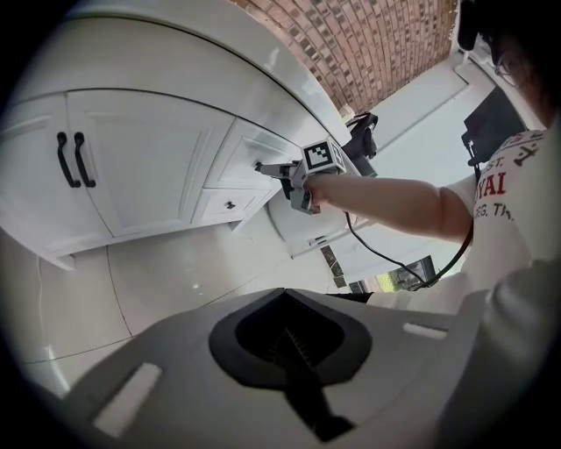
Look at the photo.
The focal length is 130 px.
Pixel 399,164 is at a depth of 97 cm.
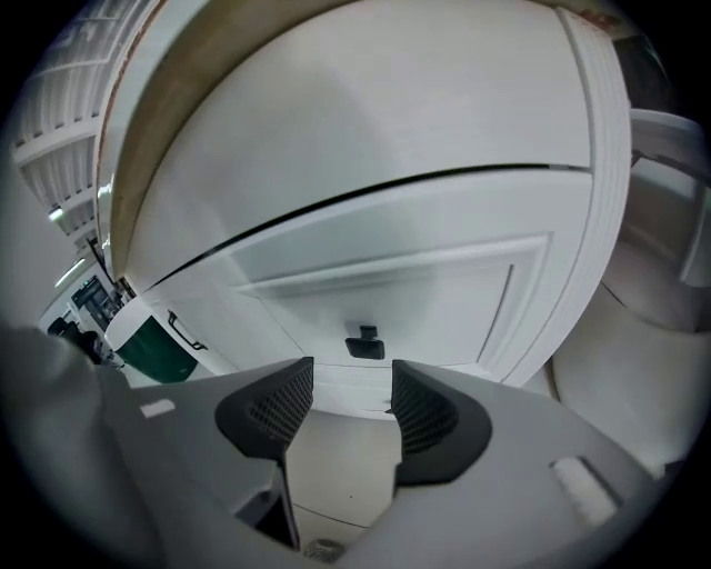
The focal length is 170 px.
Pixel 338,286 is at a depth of 12 cm.
